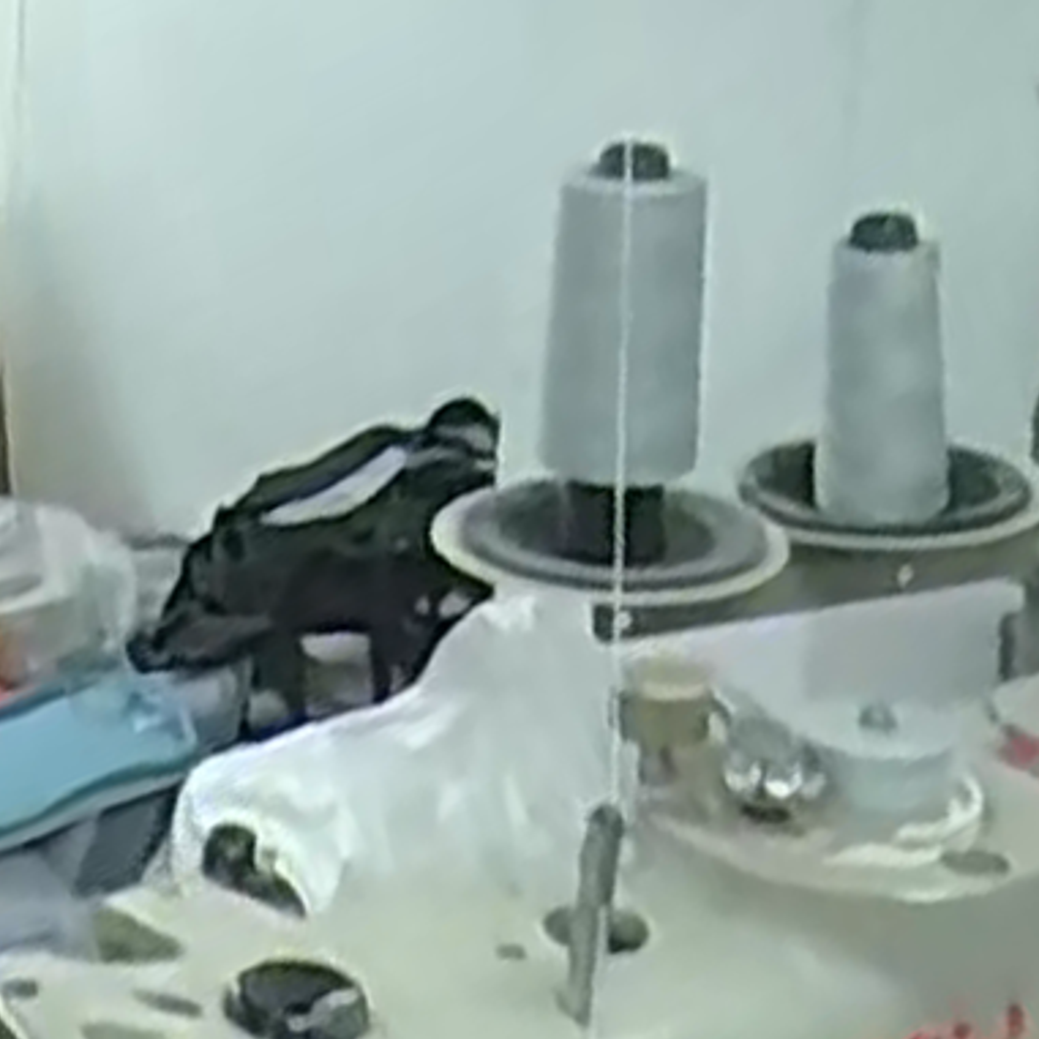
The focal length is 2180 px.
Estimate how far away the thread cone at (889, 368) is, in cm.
85.7
